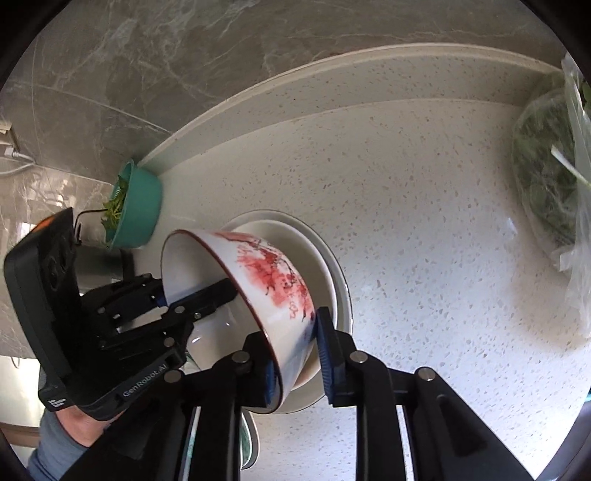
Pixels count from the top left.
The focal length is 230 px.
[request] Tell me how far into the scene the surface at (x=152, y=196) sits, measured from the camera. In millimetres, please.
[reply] Maybe 376 mm.
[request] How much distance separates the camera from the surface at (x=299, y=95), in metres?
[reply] 0.183 m or so.
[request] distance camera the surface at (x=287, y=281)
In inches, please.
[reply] About 4.0 in from the camera.
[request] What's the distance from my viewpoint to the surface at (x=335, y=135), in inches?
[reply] It's about 7.5 in away.
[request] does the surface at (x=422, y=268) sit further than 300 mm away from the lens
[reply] No.
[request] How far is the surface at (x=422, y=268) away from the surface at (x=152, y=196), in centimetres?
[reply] My estimate is 45.9 cm.
